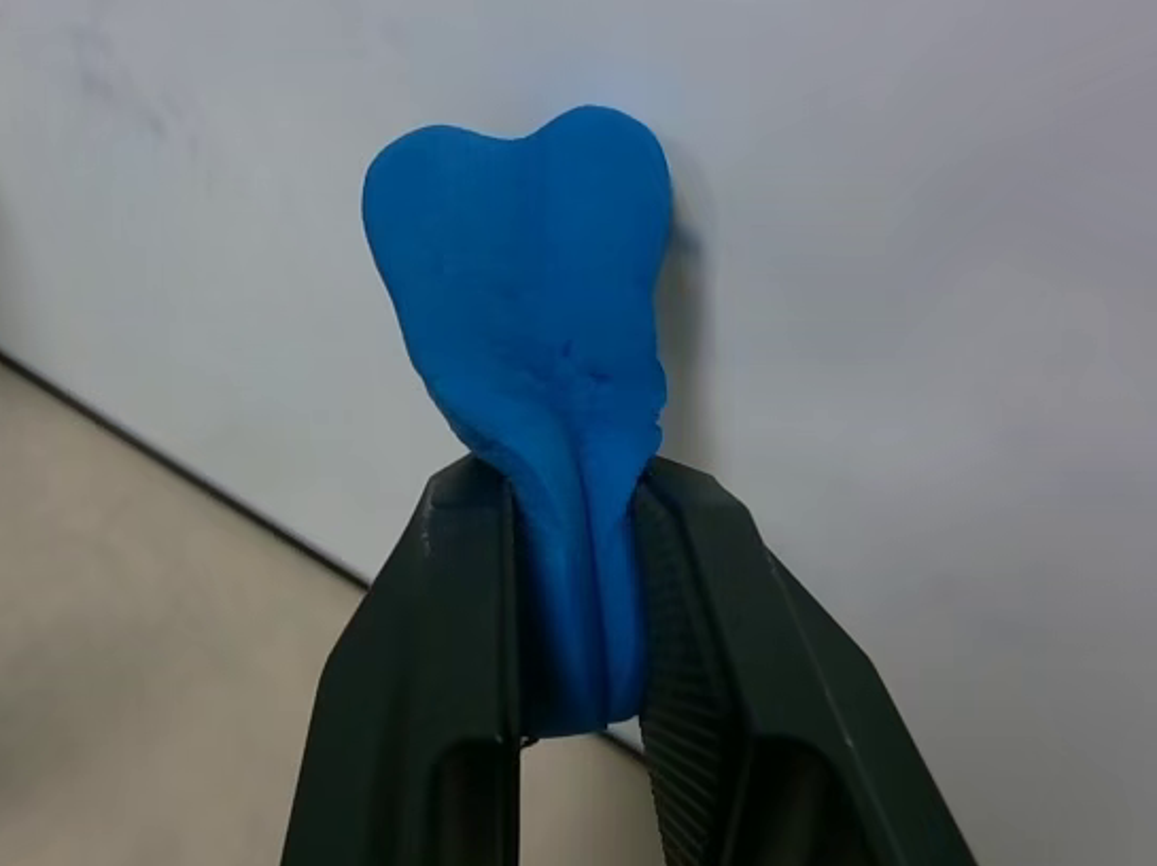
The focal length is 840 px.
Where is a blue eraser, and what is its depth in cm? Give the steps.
Location: (516, 247)
Edges: (509, 140), (586, 732)
Size in pixels = sqrt((586 - 509)^2 + (732 - 140)^2) = 597 px
Physical size ≈ 6.3 cm
Depth = focal length * physical size / size in pixels = 840 * 6.3 / 597 = 8.9 cm
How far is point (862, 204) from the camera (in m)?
0.096
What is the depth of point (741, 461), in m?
0.119
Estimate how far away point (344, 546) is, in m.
0.182
